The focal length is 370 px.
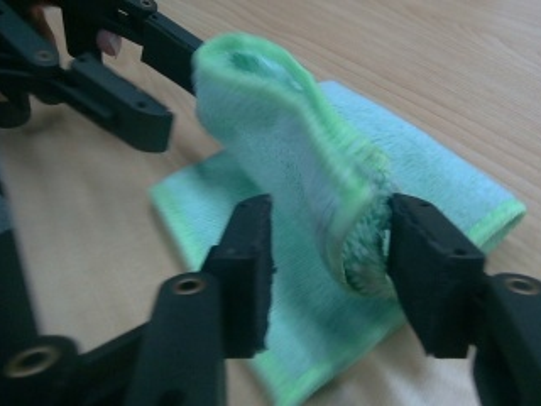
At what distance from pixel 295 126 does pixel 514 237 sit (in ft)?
0.365

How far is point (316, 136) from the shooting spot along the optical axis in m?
0.101

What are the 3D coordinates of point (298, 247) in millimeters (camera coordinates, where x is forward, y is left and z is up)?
(135, -11, -17)

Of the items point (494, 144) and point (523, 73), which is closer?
point (494, 144)

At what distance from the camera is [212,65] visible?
0.131 m

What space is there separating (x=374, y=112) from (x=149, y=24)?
0.364ft

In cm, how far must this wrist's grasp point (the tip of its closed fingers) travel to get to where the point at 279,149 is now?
2.8

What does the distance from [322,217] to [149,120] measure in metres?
0.083

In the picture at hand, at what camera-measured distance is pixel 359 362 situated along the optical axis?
4.54 inches

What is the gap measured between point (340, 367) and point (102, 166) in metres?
0.175

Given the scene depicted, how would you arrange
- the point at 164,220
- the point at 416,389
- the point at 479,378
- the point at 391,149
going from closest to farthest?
1. the point at 479,378
2. the point at 416,389
3. the point at 391,149
4. the point at 164,220

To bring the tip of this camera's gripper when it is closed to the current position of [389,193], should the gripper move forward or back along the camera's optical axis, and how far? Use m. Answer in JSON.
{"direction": "back", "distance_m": 0.018}

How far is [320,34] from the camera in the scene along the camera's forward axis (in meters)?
0.299

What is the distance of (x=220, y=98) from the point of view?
0.429ft

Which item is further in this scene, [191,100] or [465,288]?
[191,100]

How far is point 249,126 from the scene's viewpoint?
12.7 cm

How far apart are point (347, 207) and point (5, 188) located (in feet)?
0.669

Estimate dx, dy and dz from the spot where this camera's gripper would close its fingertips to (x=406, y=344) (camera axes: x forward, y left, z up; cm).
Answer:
(0.7, -2.7, -4.1)

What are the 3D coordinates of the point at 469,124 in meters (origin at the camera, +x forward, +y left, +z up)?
(0.201, -0.114, 0.045)

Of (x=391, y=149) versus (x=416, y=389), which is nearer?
(x=416, y=389)

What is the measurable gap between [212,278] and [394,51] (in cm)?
25.7

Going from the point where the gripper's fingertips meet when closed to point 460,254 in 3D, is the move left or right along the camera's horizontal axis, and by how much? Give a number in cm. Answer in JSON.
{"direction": "right", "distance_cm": 1.8}

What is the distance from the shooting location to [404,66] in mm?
251

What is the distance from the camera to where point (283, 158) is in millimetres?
116

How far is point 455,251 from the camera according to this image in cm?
6.8

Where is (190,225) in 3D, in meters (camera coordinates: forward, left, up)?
(0.167, 0.035, -0.010)

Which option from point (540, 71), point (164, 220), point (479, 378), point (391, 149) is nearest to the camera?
point (479, 378)
